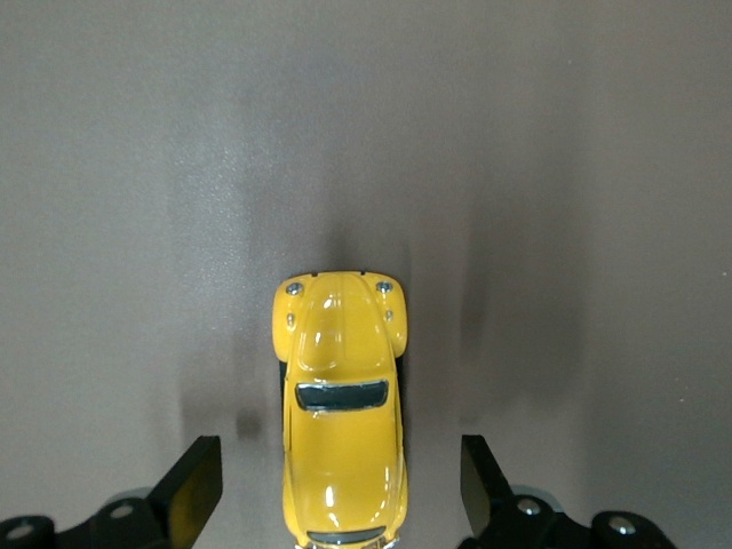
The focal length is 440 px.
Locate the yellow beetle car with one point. x=339, y=411
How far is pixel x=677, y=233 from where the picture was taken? approx. 176 millimeters
